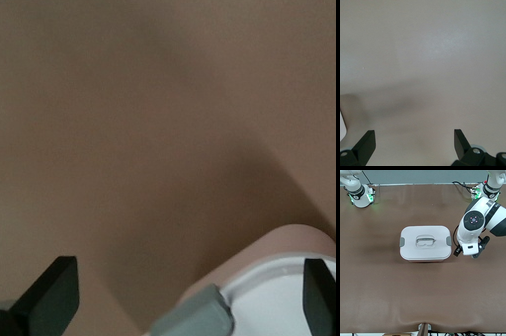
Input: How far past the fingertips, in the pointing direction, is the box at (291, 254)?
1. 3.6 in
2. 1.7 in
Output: 1.
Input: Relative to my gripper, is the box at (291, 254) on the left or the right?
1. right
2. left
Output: 1.
